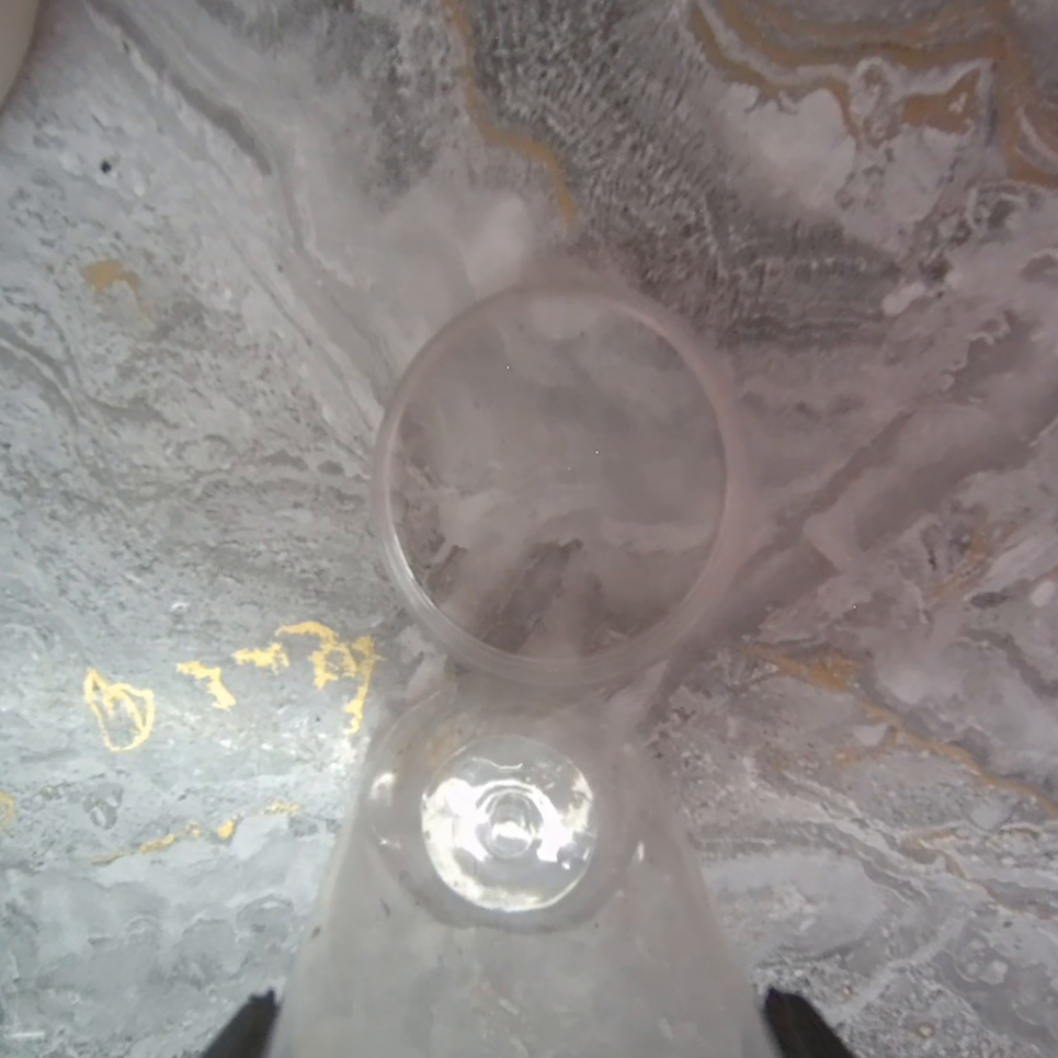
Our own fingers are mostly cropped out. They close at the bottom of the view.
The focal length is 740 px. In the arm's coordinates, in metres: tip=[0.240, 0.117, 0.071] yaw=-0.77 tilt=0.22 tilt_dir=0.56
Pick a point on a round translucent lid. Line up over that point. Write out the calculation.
Round translucent lid: pixel (554, 478)
Spot straight below the gripper: (504, 808)
Error right in the picture ≈ 0.009 m
Error up in the picture ≈ 0.062 m
Picture right, in the arm's axes = (cos(yaw), sin(yaw)) = (cos(-0.77), sin(-0.77)) = (0.718, -0.696)
Picture up, in the arm's axes = (-sin(yaw), cos(yaw)) = (0.696, 0.718)
Move = error right × picture right + error up × picture up = 0.009 × (0.718, -0.696) + 0.062 × (0.696, 0.718) = (0.050, 0.038) m
New position = tip + move = (0.240, 0.117) + (0.050, 0.038) = (0.290, 0.155) m
Length of the move = √(0.050² + 0.038²) = 0.063 m
Already lined up (within 0.02 m)? 0.063 ≥ 0.02, so no
